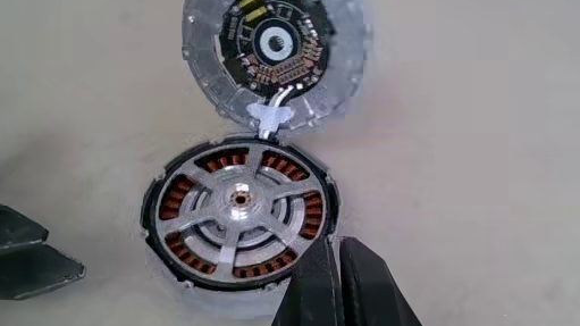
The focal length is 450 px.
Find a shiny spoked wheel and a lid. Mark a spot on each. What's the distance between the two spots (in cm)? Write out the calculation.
Shiny spoked wheel: pixel (236, 209), depth ≈ 20.9 cm
Lid: pixel (276, 33), depth ≈ 20.3 cm
Gap in the image plane ≈ 8.2 cm
Depth gap = 20.9 - 20.3 = 0.6 cm
Distance = √(gap in the image plane² + depth gap²) = √(8.2² + 0.6²) = 8.2 cm
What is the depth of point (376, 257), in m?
0.09
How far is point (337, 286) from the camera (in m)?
0.08
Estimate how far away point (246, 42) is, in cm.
20.7
